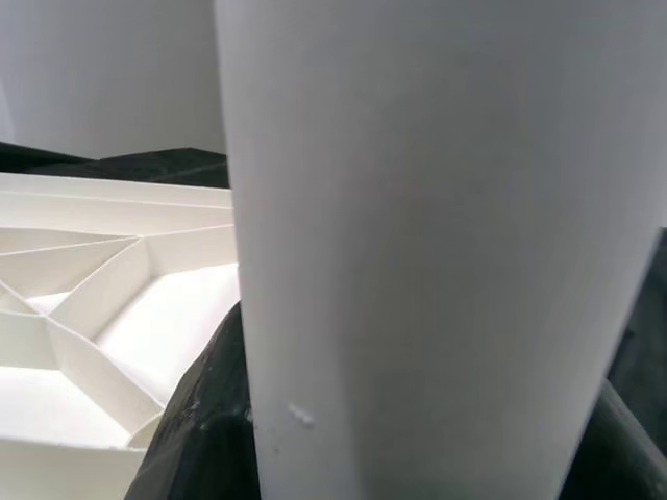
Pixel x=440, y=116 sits 43 mm from the camera.
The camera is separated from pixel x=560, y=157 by 45 mm.
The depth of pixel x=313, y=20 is 44 mm.
